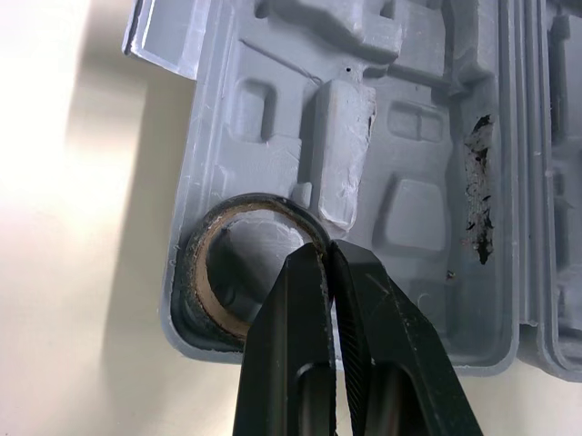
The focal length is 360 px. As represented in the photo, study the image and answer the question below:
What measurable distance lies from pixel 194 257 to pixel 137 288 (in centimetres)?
2.4

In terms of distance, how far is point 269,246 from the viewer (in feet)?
0.348

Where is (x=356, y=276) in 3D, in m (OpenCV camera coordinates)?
(0.013, 0.012, 0.076)

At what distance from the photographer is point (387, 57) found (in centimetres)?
13.6

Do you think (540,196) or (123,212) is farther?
(540,196)

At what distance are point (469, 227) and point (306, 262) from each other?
85 millimetres

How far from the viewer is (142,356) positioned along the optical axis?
105 millimetres

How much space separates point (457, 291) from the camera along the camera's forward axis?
0.435 feet

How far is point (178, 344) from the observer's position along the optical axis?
0.092 meters

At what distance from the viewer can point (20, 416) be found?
0.098 metres

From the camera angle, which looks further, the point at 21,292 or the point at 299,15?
the point at 299,15

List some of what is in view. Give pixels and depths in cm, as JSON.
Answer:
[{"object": "tape roll", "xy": [195, 291], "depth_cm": 9.8}]

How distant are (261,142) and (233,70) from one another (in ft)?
0.084

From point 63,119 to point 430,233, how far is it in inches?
5.14

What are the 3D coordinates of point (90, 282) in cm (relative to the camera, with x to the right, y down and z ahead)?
(-6.1, 1.9, 10.6)

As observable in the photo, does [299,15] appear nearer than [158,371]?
No

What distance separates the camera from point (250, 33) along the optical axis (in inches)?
4.79

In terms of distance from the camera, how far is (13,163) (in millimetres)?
107
